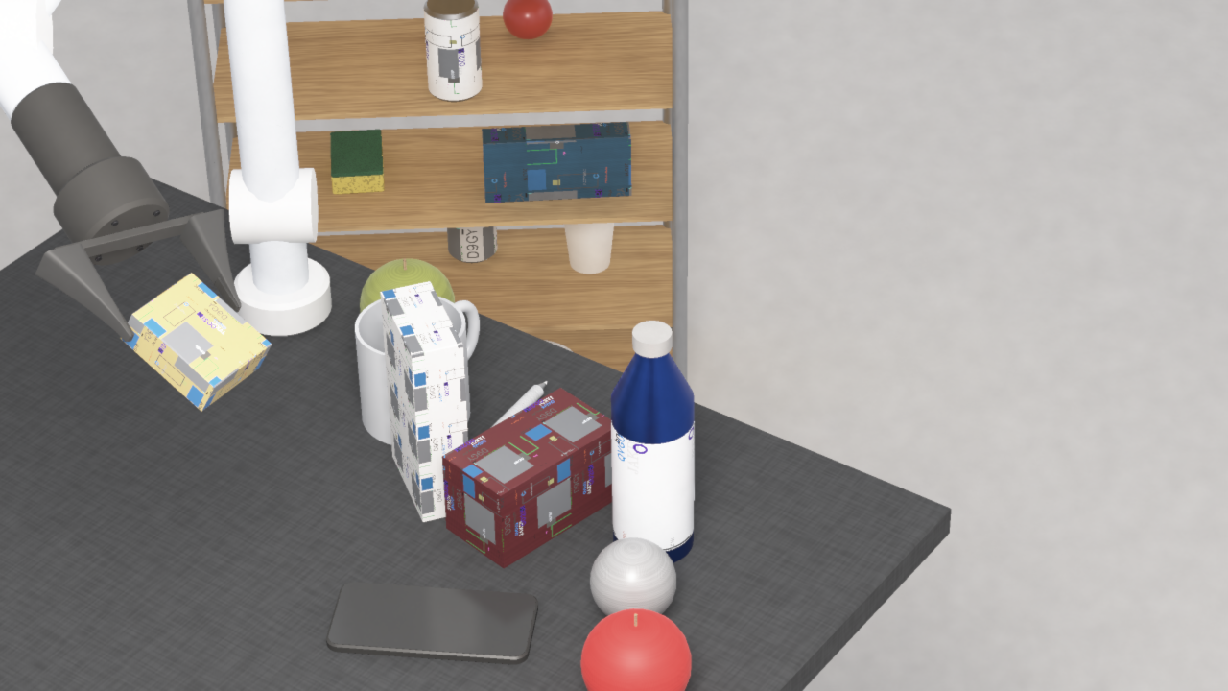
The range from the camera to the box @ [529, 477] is 226 centimetres.
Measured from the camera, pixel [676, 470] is 224 centimetres away.
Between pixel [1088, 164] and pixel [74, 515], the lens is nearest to pixel [74, 515].
